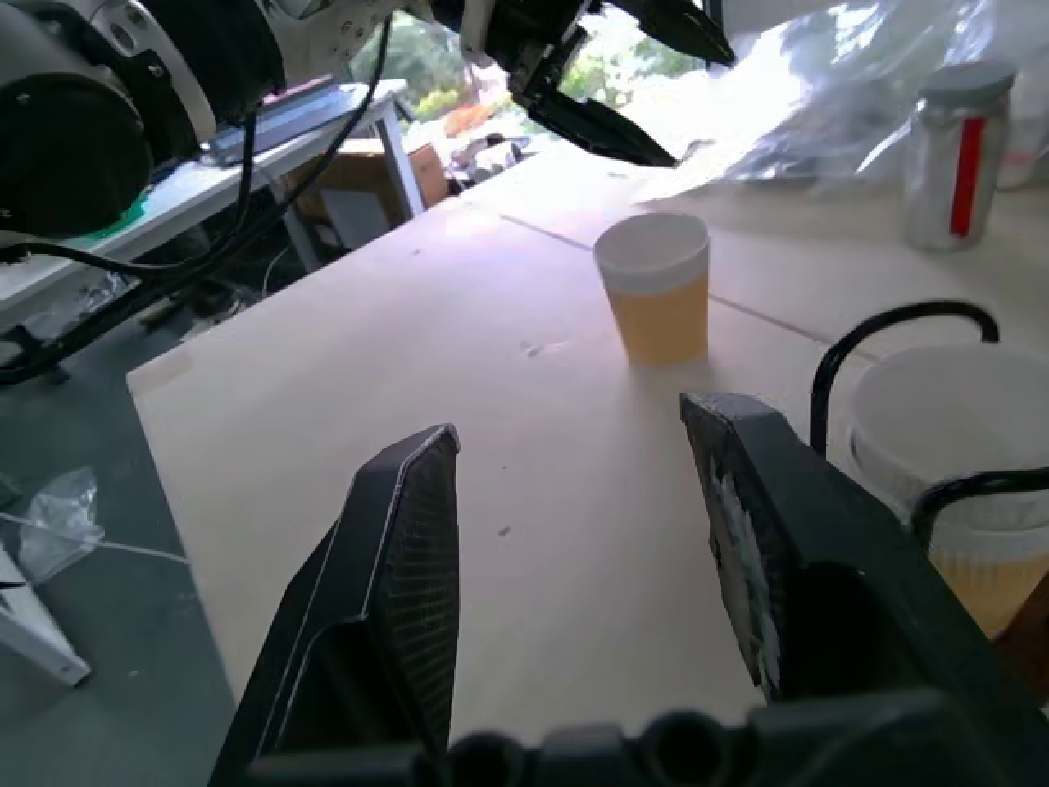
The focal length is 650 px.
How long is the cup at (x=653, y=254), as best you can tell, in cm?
I'd say 9.7cm.

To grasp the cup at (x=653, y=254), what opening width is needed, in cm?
About 6.2cm, judging by the image.

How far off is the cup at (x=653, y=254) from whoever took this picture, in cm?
Estimated at 40.8cm.

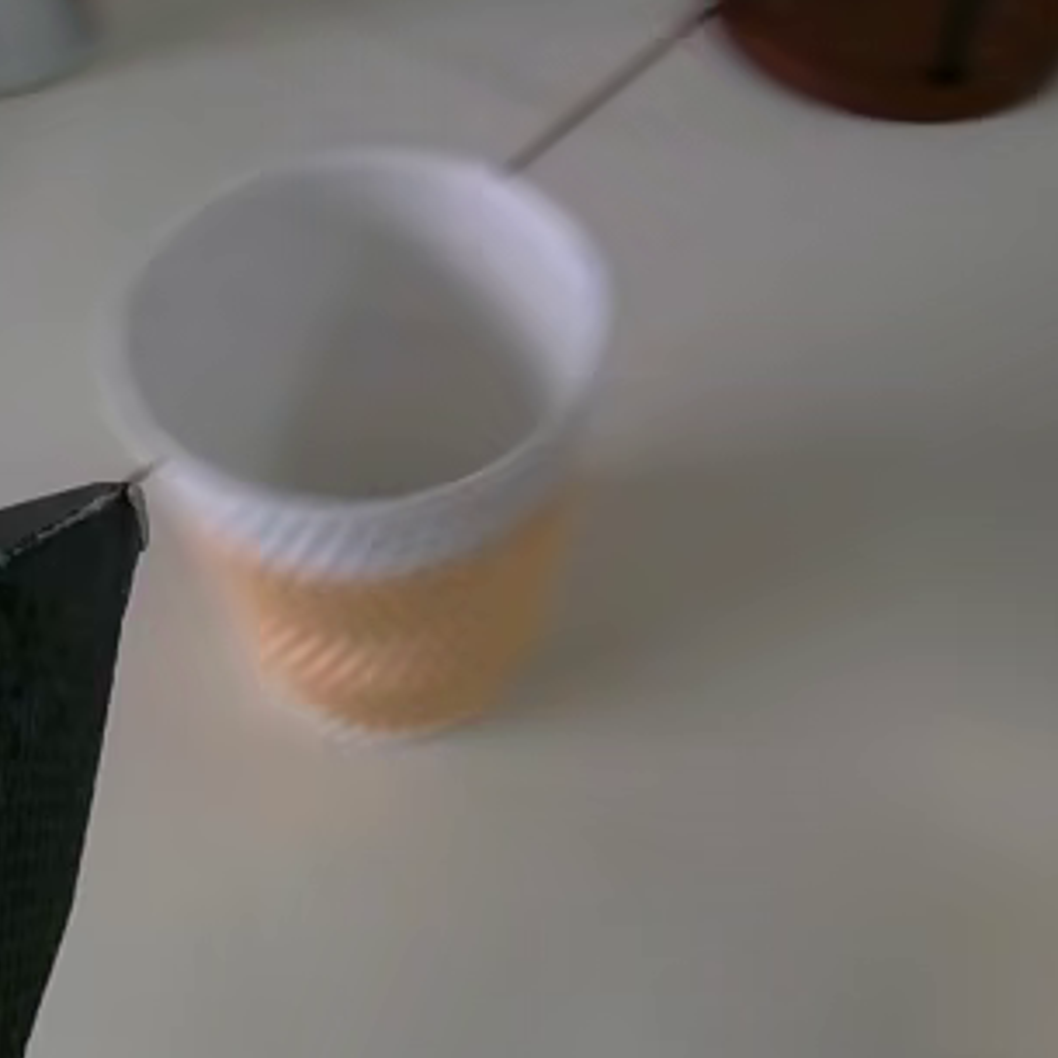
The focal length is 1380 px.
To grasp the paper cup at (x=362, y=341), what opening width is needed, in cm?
About 6.8cm, judging by the image.

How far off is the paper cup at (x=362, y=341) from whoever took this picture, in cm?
Estimated at 23.5cm.

